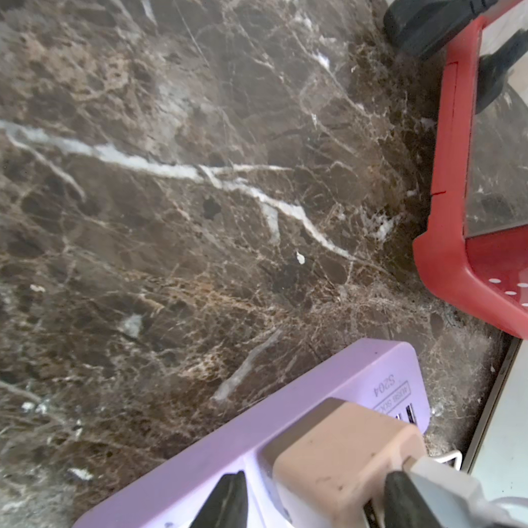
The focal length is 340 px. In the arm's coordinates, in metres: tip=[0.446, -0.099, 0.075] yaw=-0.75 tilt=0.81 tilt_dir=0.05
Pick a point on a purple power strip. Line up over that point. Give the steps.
Purple power strip: at (136, 525)
Spot straight below the gripper: (311, 490)
Offset right in the image ~ -0.038 m
Offset up in the image ~ -0.012 m
Image right, in the arm's axes = (cos(yaw), sin(yaw)) = (cos(-0.75), sin(-0.75)) = (0.732, -0.682)
Image up, in the arm's axes = (-sin(yaw), cos(yaw)) = (0.682, 0.732)
Move = offset right * image right + offset up * image up = -0.038 * (0.732, -0.682) + (-0.012) * (0.682, 0.732) = (-0.036, 0.017) m
New position = tip + move = (0.446, -0.099) + (-0.036, 0.017) = (0.410, -0.082) m
Distance to move = sqrt((-0.036)**2 + 0.017**2) = 0.040 m
Lined up to begin with (within 0.02 m)? 0.040 >= 0.02, so no
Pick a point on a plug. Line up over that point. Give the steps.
Plug: at (327, 462)
Spot straight below the gripper: (311, 490)
Offset right in the image ~ 0.008 m
Offset up in the image ~ 0.005 m
Image right, in the arm's axes = (cos(yaw), sin(yaw)) = (cos(-0.75), sin(-0.75)) = (0.732, -0.682)
Image up, in the arm's axes = (-sin(yaw), cos(yaw)) = (0.682, 0.732)
Move = offset right * image right + offset up * image up = 0.008 * (0.732, -0.682) + 0.005 * (0.682, 0.732) = (0.009, -0.002) m
New position = tip + move = (0.446, -0.099) + (0.009, -0.002) = (0.455, -0.101) m
Distance to move = sqrt(0.009**2 + (-0.002)**2) = 0.009 m
Lined up to begin with (within 0.02 m)? 0.009 < 0.02, so yes
